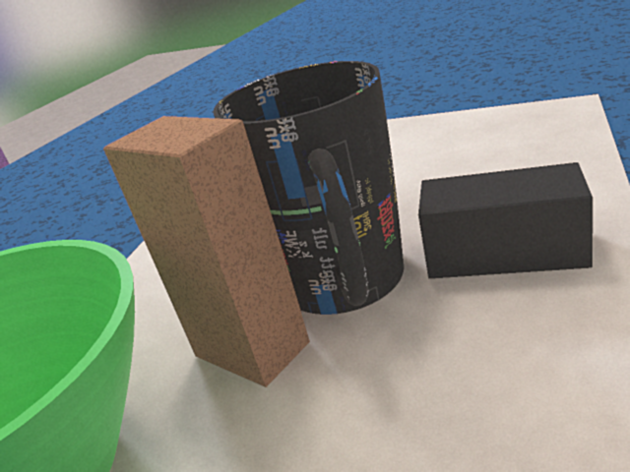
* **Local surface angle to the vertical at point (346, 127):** 1°
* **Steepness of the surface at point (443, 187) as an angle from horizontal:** 0°
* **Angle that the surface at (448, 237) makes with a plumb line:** 0°
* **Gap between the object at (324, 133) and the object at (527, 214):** 11mm
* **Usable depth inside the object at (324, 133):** 97mm
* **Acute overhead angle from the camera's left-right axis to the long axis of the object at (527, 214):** 12°
